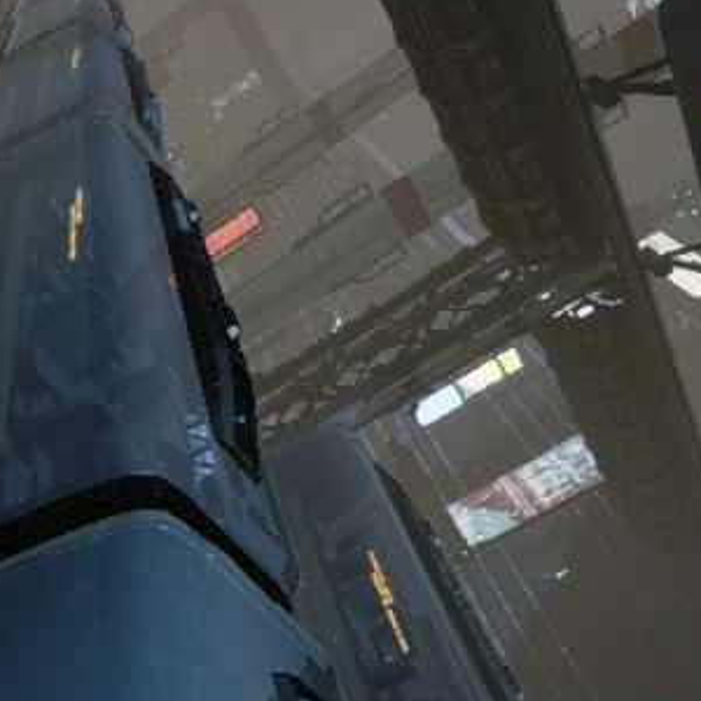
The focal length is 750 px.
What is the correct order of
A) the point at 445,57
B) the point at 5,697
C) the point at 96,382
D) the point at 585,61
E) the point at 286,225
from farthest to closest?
the point at 286,225
the point at 585,61
the point at 445,57
the point at 96,382
the point at 5,697

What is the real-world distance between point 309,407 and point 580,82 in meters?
9.88

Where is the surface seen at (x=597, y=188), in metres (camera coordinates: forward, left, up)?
(18.57, -5.32, 3.61)

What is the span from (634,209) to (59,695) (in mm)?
45479

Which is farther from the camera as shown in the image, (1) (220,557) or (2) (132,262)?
(2) (132,262)

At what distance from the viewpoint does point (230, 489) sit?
14.0 meters

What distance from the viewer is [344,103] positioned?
36.8 m

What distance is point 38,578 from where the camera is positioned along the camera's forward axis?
3.98 meters

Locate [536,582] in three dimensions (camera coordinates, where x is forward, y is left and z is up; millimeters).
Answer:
(29457, -6611, -8786)

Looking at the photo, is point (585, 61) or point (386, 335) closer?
point (386, 335)

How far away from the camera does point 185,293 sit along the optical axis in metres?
7.07

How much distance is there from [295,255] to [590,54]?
11.9 meters

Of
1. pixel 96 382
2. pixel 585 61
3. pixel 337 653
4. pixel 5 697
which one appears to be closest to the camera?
pixel 5 697

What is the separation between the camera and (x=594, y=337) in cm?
2075

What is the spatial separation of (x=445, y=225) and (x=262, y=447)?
31629 millimetres

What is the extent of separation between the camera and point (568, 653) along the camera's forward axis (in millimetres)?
27391

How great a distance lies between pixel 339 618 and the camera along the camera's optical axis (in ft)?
35.9

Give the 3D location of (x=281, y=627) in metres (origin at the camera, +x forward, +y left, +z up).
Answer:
(4.81, 0.48, -1.82)

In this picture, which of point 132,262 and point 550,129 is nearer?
point 132,262

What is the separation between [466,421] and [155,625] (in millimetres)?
32680

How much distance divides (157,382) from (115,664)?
379 centimetres

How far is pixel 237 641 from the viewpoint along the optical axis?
4770mm

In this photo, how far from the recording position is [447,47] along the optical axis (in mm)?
15816
